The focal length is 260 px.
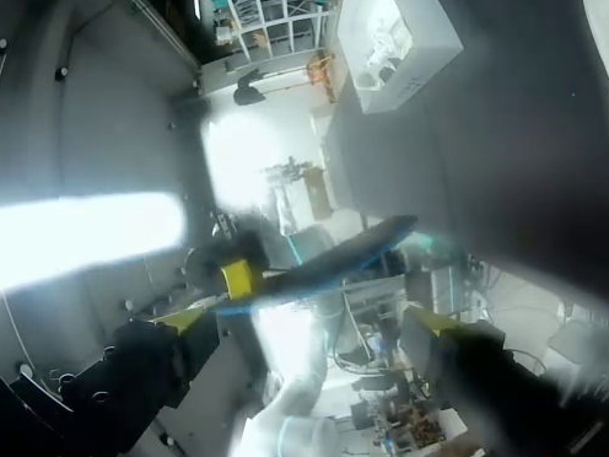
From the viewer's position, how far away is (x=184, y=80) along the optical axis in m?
4.197

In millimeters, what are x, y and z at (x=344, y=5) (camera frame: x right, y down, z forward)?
(97, -569, 476)

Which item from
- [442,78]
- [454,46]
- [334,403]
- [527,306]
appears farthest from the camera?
[334,403]

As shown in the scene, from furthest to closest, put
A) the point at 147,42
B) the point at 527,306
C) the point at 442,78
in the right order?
the point at 147,42, the point at 527,306, the point at 442,78

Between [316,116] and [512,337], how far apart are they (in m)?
4.349

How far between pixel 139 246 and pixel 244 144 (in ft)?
8.685

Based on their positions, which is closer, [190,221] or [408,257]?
[408,257]

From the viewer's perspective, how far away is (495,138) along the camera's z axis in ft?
1.017

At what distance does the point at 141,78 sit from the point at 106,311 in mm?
3286

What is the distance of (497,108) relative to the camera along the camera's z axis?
0.278 m

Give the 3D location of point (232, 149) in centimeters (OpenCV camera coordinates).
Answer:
(-136.5, -148.1, 461.2)

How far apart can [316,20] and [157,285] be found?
5.000 metres

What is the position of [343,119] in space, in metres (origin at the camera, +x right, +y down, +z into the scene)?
(0.216, -0.614, 1.368)

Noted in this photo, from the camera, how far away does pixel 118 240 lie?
2655 mm

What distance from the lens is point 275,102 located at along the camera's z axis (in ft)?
14.676

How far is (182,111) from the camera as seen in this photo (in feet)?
14.706

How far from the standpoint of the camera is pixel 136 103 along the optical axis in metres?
2.894

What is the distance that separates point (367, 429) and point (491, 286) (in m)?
3.915

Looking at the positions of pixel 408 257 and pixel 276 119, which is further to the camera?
pixel 276 119

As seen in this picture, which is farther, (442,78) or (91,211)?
(91,211)

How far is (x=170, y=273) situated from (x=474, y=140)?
4340mm

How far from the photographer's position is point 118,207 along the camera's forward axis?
105.91 inches

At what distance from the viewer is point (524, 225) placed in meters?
0.291
